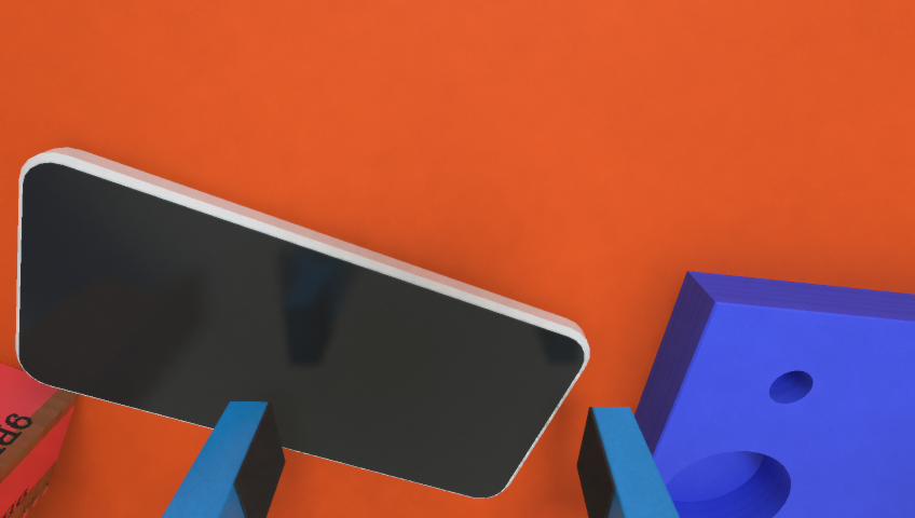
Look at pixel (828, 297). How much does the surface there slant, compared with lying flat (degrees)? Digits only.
90
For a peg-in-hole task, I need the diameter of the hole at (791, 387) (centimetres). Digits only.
1.2
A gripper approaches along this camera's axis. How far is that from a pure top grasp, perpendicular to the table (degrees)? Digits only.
26
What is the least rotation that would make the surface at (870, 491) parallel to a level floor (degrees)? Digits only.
0
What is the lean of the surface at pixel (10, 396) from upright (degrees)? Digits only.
0
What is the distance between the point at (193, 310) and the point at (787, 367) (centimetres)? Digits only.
16.3
